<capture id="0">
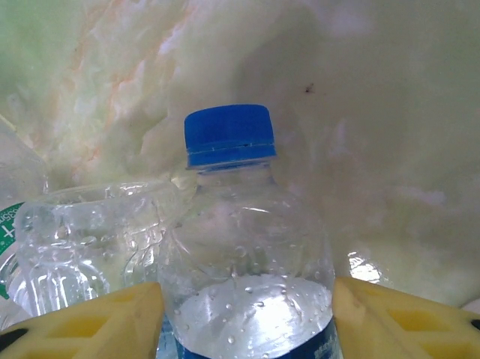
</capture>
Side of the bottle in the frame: left.
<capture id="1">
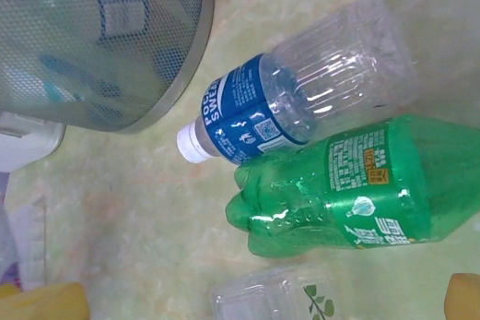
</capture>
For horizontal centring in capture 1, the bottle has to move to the left.
